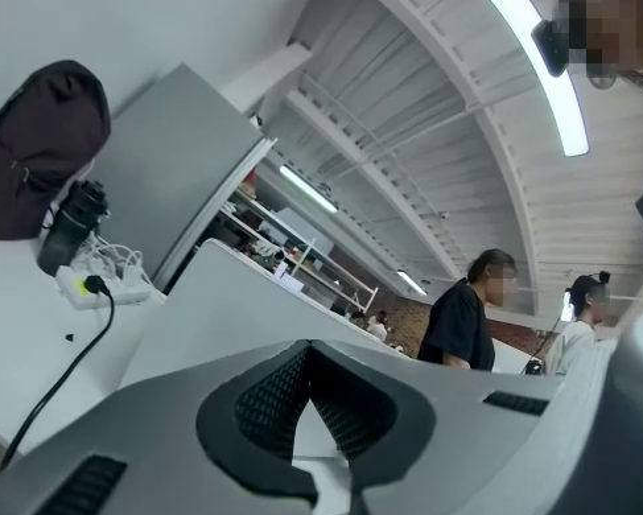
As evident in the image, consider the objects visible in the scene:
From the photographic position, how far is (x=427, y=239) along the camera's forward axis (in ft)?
10.088

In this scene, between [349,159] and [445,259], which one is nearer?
[349,159]

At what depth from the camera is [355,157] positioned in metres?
2.341

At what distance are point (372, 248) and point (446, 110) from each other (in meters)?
3.333

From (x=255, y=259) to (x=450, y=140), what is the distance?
222.3 centimetres

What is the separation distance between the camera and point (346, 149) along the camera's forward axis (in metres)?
2.269

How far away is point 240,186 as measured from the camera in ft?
9.881

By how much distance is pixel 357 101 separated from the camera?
1.732m

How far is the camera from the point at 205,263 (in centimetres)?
19.5

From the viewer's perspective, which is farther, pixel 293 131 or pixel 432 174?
pixel 293 131

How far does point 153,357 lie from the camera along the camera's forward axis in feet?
0.573

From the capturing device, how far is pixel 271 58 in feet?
3.951

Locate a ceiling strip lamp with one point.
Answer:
[534, 58]

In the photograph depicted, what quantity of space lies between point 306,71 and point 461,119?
163.8 cm

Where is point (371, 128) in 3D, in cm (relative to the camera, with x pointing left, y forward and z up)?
(-59.1, 198.1, 146.0)

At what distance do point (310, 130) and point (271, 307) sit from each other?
114.46 inches

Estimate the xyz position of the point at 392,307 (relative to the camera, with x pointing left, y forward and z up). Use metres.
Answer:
(-1.913, 5.199, -1.346)

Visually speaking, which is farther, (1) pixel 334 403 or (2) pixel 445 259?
(2) pixel 445 259
